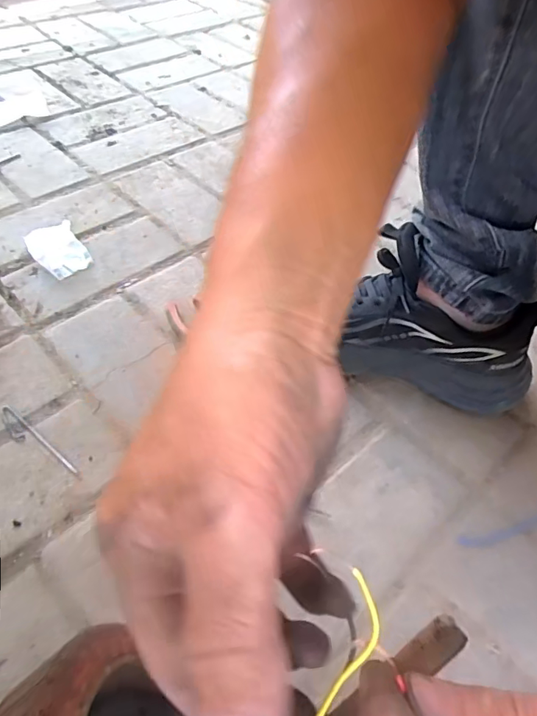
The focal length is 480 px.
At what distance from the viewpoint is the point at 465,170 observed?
36.2 centimetres

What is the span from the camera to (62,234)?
22.13 inches

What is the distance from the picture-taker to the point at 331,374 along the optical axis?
161 mm

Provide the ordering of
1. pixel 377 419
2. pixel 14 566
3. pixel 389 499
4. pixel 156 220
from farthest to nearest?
pixel 156 220, pixel 377 419, pixel 389 499, pixel 14 566

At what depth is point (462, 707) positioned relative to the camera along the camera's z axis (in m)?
0.124

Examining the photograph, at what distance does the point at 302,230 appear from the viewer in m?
0.163

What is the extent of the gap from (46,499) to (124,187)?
449 mm

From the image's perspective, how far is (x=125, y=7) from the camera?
1167 mm

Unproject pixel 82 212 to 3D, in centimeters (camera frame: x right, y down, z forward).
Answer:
(-23.7, -18.5, 61.7)

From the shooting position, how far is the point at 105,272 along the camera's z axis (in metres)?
0.551

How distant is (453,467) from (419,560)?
0.313ft

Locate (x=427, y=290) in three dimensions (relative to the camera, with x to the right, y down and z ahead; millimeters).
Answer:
(135, -58, 413)

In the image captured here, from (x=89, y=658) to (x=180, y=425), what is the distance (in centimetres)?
14.6

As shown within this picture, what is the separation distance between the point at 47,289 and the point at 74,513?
0.868ft

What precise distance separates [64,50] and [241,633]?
3.797ft

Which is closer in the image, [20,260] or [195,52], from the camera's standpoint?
[20,260]

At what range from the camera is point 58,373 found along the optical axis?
0.458 meters

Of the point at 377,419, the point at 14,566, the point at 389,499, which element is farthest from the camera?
the point at 377,419

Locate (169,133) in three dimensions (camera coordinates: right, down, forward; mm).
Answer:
(-157, -354, 765)

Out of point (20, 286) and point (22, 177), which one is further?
point (22, 177)

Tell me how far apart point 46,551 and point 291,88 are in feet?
1.130

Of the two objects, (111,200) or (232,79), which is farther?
(232,79)

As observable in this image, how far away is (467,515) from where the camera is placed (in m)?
0.411
